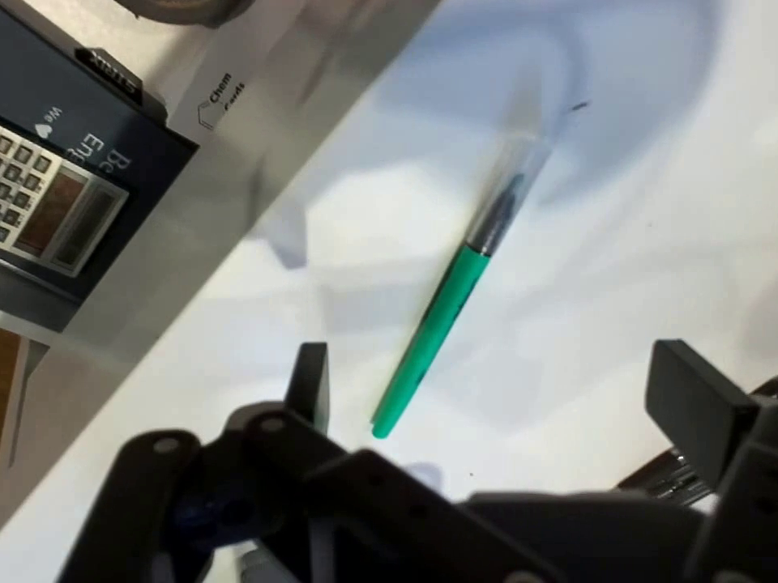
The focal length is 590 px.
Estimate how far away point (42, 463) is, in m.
0.221
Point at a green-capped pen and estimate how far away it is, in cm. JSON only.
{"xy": [497, 215], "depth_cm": 20.9}
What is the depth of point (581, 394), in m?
0.300
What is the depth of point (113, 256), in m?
0.395
